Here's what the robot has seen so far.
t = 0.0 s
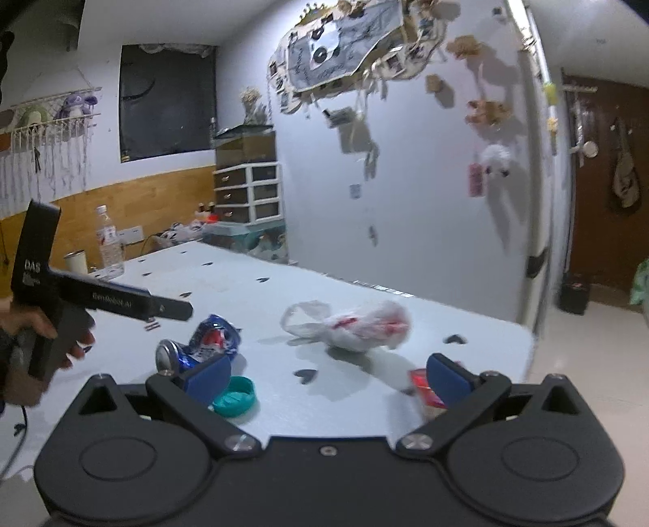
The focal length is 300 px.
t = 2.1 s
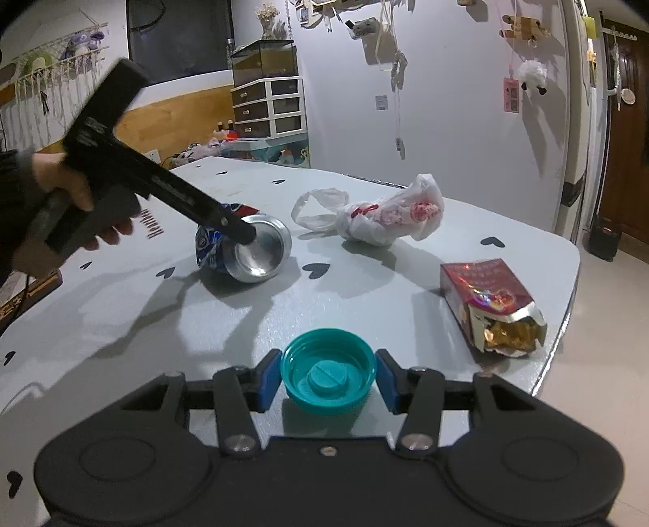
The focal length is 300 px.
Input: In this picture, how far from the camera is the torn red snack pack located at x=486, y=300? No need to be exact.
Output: about 18 centimetres
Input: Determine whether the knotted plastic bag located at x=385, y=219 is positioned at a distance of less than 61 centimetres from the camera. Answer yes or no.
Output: yes
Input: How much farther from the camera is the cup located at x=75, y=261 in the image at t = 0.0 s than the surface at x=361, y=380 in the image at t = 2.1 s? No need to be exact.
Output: 55 centimetres
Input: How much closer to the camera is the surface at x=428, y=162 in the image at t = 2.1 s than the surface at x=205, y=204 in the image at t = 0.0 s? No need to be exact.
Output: 74 centimetres
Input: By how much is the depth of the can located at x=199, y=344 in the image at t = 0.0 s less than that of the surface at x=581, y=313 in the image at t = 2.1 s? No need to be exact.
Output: 80 centimetres
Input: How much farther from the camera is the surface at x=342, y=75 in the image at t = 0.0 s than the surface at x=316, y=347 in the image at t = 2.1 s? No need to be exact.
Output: 84 centimetres
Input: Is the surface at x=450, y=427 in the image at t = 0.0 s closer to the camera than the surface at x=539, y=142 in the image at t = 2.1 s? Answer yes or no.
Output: yes
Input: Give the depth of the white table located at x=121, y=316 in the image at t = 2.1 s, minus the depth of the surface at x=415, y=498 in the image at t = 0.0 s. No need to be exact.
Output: 21 centimetres
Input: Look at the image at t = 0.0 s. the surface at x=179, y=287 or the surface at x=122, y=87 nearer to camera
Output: the surface at x=179, y=287
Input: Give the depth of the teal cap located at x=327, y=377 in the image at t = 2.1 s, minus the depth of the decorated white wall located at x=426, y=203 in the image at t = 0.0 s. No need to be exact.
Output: -83 centimetres
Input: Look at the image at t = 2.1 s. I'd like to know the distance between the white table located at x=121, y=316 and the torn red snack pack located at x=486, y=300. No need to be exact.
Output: about 32 centimetres
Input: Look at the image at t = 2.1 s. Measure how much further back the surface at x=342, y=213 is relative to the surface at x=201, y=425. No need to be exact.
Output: about 15 centimetres
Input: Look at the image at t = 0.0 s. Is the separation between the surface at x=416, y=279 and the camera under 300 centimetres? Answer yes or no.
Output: yes
